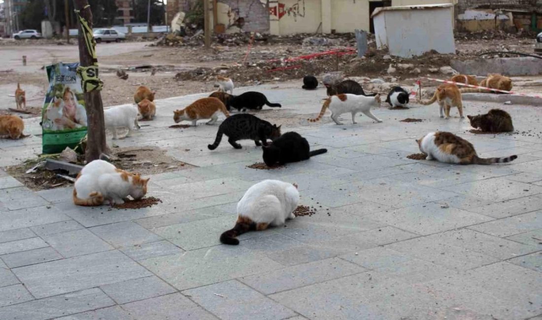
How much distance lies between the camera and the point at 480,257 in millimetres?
5316

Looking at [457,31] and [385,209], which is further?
[457,31]

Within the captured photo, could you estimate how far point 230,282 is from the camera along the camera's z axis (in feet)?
16.3

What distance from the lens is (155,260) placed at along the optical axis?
552cm

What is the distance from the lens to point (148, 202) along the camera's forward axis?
24.2 ft

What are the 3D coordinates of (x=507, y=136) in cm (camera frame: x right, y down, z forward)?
(383, -39, 1073)

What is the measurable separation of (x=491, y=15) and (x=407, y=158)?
35663 mm

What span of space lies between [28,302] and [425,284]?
283 cm

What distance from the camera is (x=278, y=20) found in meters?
43.5

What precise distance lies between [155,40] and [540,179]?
48.4 m

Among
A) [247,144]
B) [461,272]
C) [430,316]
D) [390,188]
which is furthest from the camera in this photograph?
[247,144]

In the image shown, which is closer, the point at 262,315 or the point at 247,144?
the point at 262,315

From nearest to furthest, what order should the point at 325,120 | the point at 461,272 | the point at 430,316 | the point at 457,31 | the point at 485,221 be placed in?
the point at 430,316, the point at 461,272, the point at 485,221, the point at 325,120, the point at 457,31

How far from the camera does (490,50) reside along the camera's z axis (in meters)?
28.0

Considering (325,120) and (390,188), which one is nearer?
(390,188)

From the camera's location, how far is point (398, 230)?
20.0ft

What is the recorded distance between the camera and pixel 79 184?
7.26m

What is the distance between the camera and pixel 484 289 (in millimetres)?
4652

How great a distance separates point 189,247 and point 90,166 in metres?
2.09

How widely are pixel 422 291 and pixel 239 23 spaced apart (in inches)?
1598

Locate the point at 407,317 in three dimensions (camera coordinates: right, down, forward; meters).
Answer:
(0.88, 1.01, 4.25)

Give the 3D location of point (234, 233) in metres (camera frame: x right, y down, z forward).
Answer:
(-0.33, 0.66, 5.95)

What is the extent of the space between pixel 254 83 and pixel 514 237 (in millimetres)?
16659
